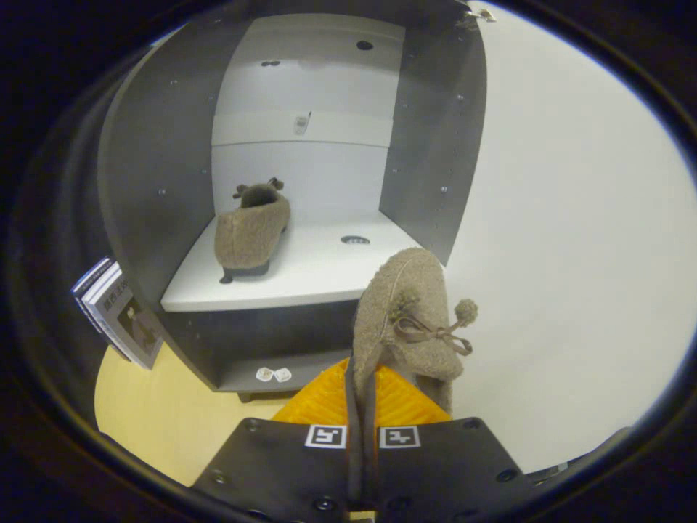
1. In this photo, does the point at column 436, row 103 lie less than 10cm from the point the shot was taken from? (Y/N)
N
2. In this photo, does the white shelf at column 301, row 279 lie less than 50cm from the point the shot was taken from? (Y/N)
Y
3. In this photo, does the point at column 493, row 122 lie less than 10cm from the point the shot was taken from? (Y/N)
N
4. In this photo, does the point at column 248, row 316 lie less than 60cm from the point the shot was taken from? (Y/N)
Y
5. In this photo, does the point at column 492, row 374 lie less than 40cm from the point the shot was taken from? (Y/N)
Y
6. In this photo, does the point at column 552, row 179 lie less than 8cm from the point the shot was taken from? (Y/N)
N
